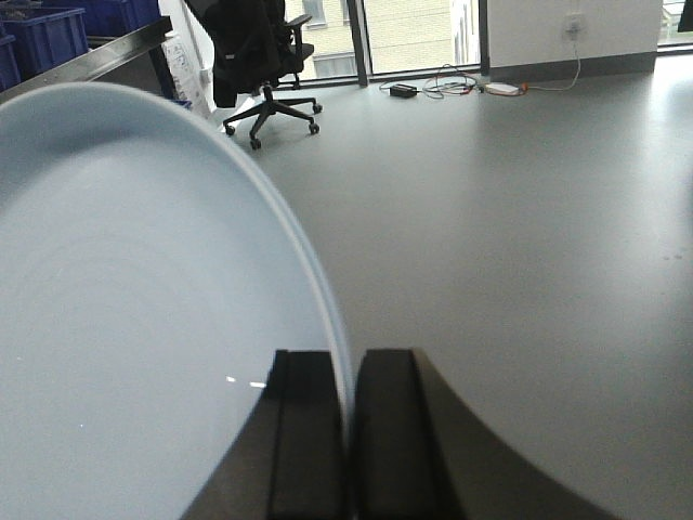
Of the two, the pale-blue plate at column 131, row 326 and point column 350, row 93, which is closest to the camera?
Closer: the pale-blue plate at column 131, row 326
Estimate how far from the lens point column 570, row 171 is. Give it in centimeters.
Close to 226.8 centimeters.
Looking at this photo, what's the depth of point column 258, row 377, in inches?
5.8 inches, roughly.
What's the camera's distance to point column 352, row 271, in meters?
Estimated at 1.933 meters.
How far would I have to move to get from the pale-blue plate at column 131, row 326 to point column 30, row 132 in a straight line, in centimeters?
It's about 6.4 centimeters.
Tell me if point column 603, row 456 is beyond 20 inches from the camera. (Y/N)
Y.
